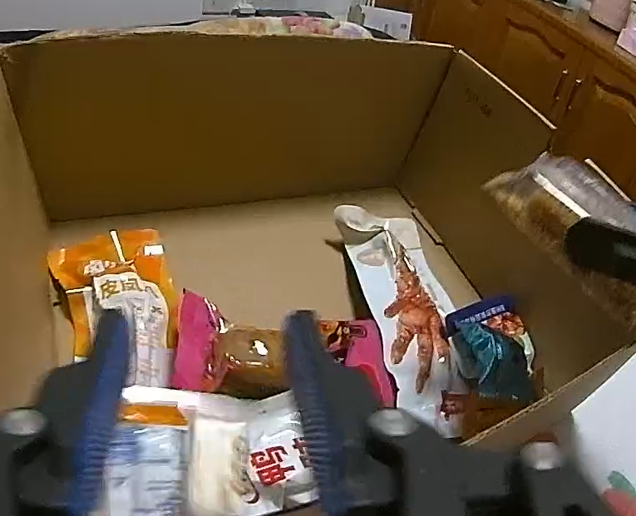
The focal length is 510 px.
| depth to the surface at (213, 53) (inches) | 10 |
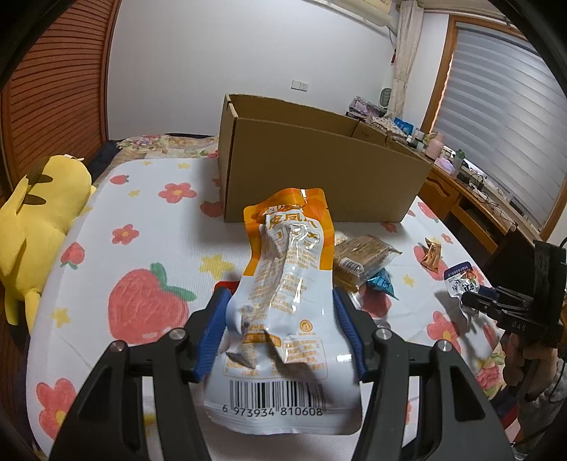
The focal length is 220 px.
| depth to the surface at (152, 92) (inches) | 54 |
